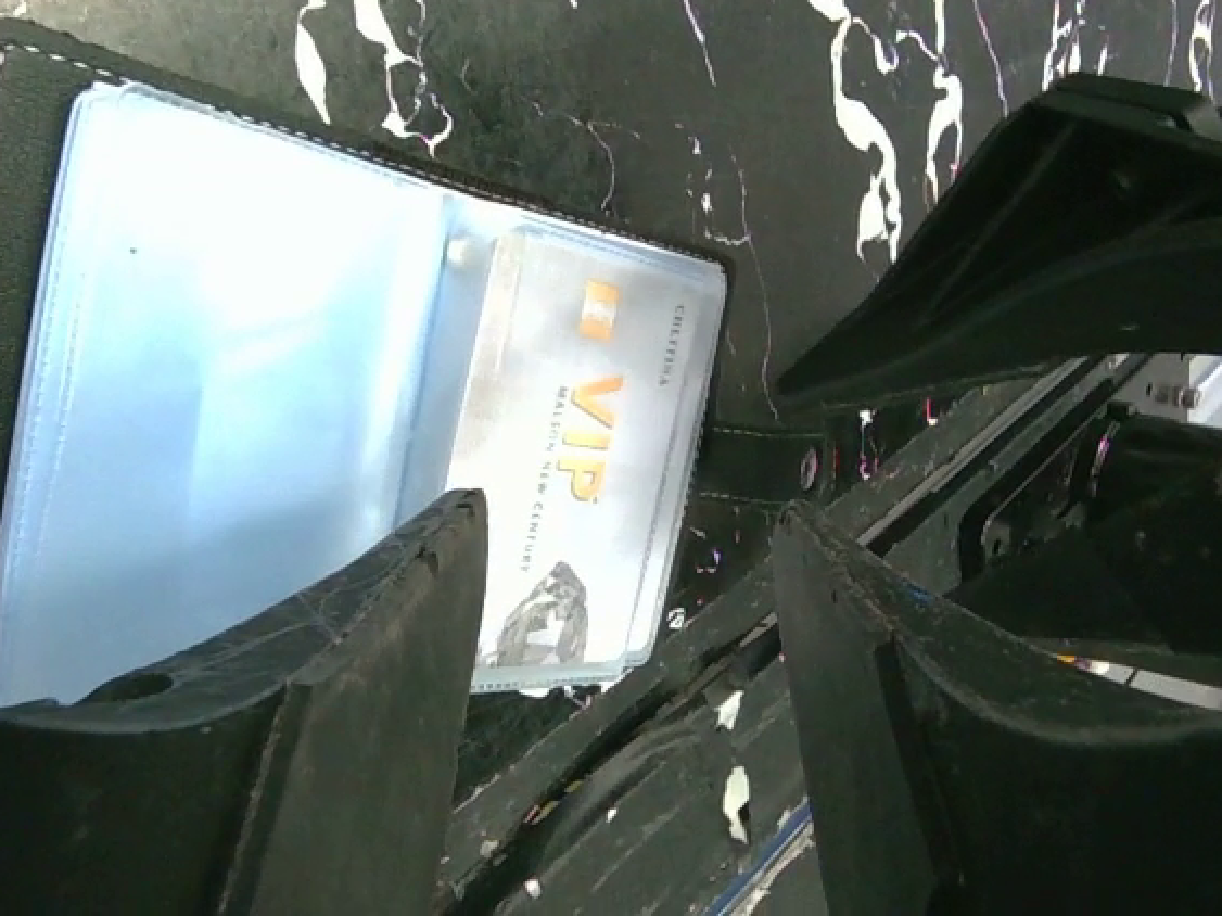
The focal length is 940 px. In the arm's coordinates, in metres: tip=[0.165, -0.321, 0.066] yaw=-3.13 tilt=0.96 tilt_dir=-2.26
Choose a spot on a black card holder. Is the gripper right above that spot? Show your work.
Black card holder: at (33, 68)
Going straight down, the gripper lands at: (477, 463)
Gap right in the image ≈ -0.064 m
Gap up in the image ≈ 0.068 m
Image right, in the arm's axes = (cos(yaw), sin(yaw)) = (cos(-3.13), sin(-3.13)) = (-1.000, -0.012)
Image up, in the arm's axes = (-sin(yaw), cos(yaw)) = (0.012, -1.000)
Move = gap right · image right + gap up · image up = -0.064 · (-1.000, -0.012) + 0.068 · (0.012, -1.000) = (0.065, -0.067) m
Goal = tip + move = (0.165, -0.321) + (0.065, -0.067) = (0.230, -0.388) m
Distance to move = √(0.065² + (-0.067)²) = 0.093 m
Lined up (within 0.02 m)? 0.093 ≥ 0.02, so no
